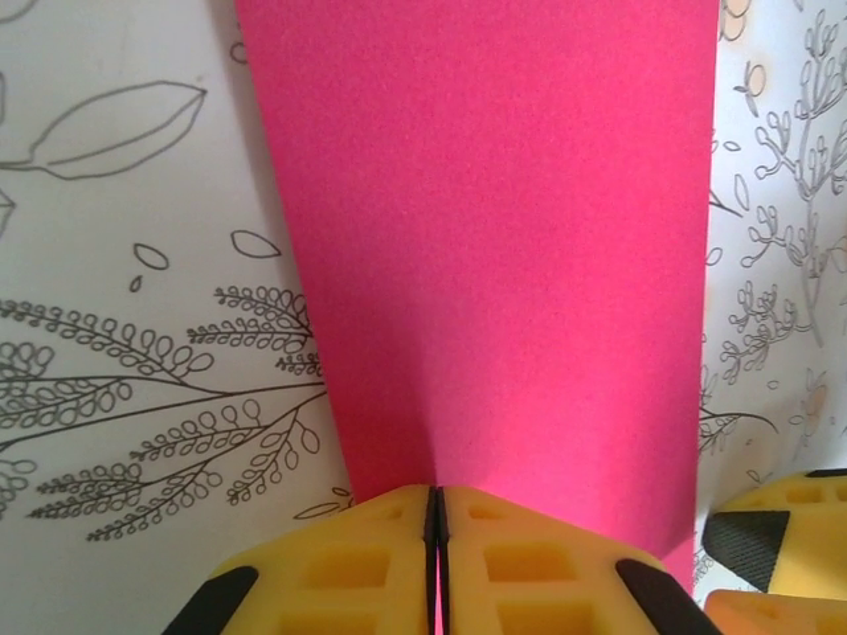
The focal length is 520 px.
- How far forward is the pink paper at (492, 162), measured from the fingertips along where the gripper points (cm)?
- roughly 2.1 cm
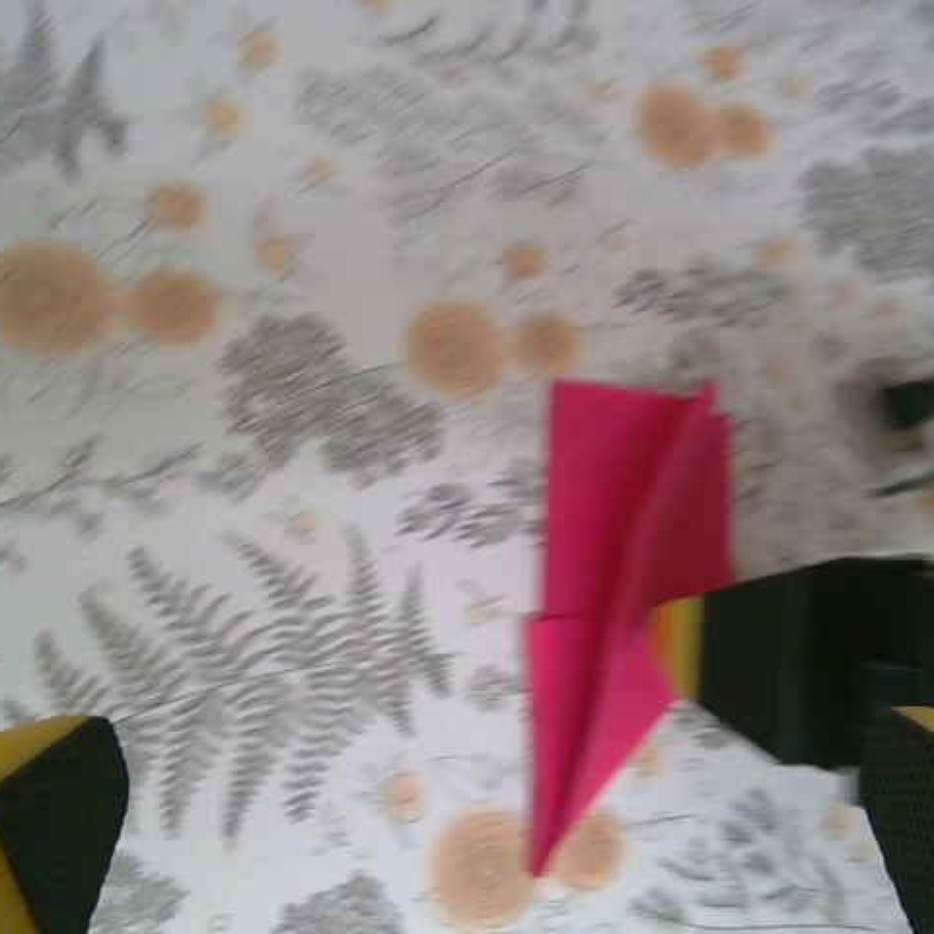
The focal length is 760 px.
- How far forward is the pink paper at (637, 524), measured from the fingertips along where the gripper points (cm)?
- roughly 20.0 cm
